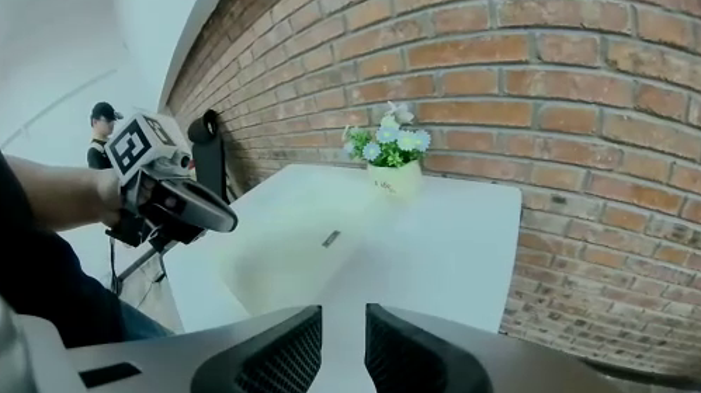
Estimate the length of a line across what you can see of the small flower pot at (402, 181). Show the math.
True size ≈ 11.1 cm
Edge pixels: (372, 182), (421, 178)
Size in the image = √((421 - 372)² + (182 - 178)²) = 49 px
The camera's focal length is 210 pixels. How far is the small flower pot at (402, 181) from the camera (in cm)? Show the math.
Depth = focal length · true size / size in the image = 210 · 11.1 / 49 = 47.6 cm
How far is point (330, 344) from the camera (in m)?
0.260
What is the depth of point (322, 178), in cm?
68.6
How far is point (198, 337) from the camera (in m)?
0.061
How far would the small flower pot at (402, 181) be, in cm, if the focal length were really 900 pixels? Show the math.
Depth = focal length · true size / size in the image = 900 · 11.1 / 49 = 203.9 cm
